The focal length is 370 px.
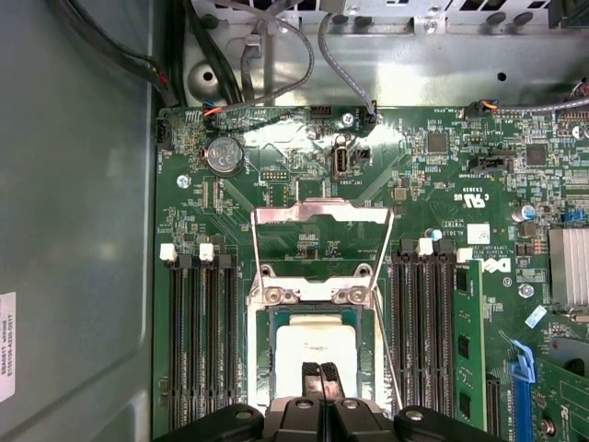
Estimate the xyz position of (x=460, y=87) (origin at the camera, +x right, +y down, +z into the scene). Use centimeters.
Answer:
(10.5, -8.7, 22.8)

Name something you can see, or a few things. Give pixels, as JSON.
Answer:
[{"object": "cpu cover", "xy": [323, 214]}, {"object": "thin wire lever", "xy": [387, 354]}]

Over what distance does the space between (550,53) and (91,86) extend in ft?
0.868

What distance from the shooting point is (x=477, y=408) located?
177 mm

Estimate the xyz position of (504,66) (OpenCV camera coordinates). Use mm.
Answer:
(134, -101, 229)

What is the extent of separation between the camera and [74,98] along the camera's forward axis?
0.136 m

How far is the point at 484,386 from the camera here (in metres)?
0.172

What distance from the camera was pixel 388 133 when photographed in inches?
8.34

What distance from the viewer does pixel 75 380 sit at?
0.443 ft

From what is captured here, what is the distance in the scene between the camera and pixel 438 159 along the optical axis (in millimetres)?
211

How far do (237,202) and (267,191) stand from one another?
1.8 cm

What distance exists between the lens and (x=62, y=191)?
12.9 cm

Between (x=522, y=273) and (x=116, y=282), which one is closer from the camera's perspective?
(x=116, y=282)

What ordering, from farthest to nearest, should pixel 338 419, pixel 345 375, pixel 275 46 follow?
1. pixel 275 46
2. pixel 345 375
3. pixel 338 419

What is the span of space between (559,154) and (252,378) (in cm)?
21.9

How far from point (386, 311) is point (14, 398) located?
0.166 m

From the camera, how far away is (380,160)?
0.692 feet
